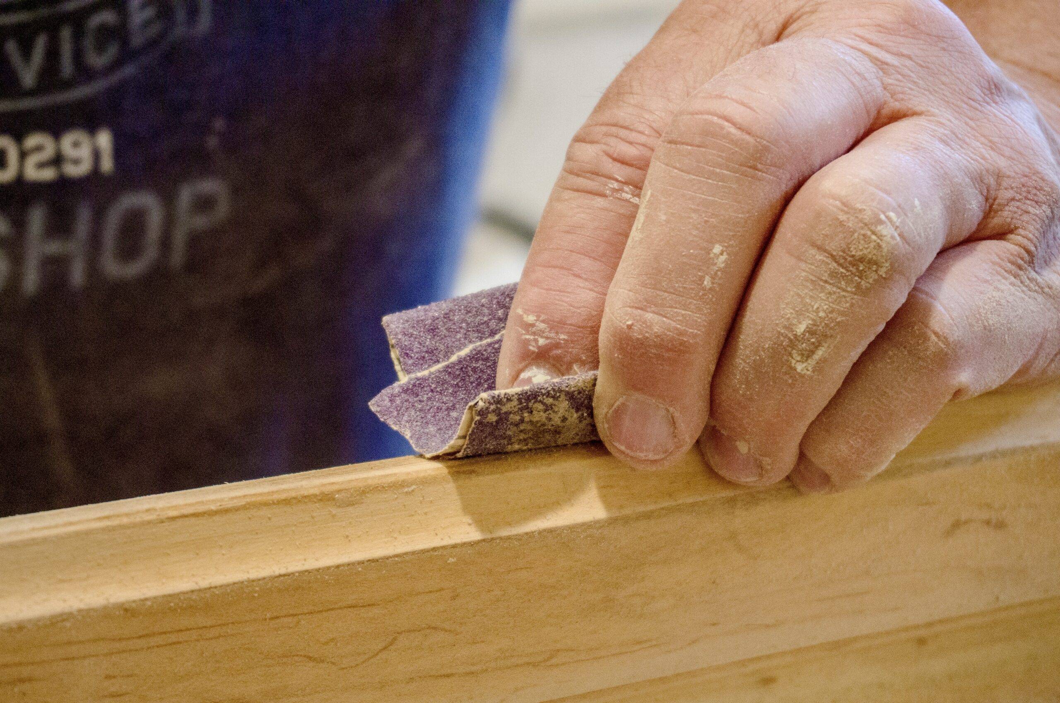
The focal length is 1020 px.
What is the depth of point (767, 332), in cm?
15.9
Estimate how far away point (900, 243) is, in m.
0.151
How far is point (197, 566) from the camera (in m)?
0.150
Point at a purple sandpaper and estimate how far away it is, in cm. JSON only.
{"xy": [468, 385], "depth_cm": 18.4}
